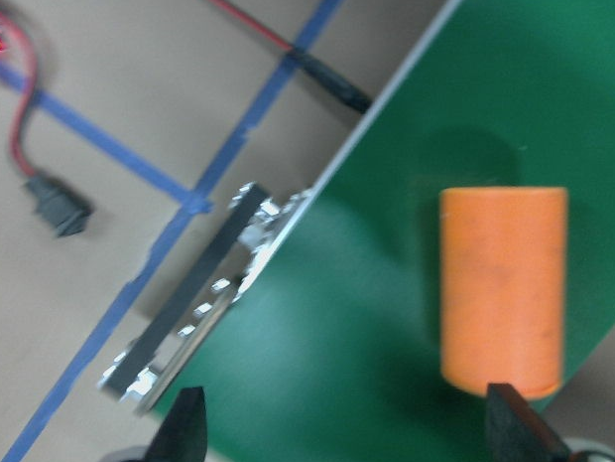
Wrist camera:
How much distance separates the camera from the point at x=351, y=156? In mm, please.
208 mm
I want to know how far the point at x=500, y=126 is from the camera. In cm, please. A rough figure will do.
21 cm
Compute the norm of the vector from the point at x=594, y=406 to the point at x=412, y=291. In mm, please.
193 mm
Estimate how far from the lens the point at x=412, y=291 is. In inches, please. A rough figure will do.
9 in
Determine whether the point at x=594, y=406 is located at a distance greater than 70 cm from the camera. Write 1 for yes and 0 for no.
0
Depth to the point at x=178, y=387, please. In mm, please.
225 mm
